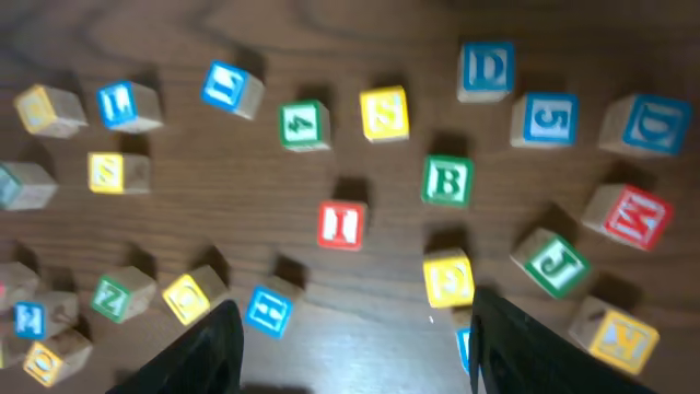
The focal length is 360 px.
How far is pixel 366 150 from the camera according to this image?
27.1 cm

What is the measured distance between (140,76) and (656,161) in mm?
400

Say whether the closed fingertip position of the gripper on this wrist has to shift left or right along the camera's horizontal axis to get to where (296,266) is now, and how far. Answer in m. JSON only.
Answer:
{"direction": "left", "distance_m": 0.040}

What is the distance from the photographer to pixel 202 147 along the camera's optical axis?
0.29 metres

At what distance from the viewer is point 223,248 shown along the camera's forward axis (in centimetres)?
29.5

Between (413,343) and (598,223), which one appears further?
(413,343)

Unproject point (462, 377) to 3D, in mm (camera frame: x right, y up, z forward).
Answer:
(87, -137, 265)

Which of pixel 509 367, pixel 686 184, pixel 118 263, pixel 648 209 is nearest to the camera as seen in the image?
pixel 509 367

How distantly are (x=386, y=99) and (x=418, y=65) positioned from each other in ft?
0.16

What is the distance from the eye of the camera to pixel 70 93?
30.9cm

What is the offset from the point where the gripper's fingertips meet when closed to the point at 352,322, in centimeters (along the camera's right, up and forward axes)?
(0.5, -6.5, 18.4)

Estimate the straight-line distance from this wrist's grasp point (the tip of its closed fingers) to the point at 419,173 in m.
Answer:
0.19

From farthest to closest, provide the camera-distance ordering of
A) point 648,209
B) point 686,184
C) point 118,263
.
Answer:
point 118,263 → point 686,184 → point 648,209

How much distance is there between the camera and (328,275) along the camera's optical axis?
0.920 feet

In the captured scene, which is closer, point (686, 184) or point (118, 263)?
point (686, 184)

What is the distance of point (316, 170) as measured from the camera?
279 mm

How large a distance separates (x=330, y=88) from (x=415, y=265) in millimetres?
150

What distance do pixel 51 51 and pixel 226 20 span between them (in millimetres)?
172

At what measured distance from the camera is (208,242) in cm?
29.8

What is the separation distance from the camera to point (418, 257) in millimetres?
267

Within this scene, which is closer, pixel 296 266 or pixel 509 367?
pixel 509 367

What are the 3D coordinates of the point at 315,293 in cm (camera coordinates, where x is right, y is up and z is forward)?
(-2.5, -7.8, 28.3)

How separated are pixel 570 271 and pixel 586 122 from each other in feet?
0.34

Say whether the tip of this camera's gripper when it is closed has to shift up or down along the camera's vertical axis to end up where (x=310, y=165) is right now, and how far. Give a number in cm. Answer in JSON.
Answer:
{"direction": "up", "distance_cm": 5.8}

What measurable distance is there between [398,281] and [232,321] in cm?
19.6

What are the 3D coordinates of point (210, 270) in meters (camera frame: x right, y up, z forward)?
(-0.112, -0.062, 0.293)

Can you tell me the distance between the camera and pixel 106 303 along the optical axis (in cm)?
28.3
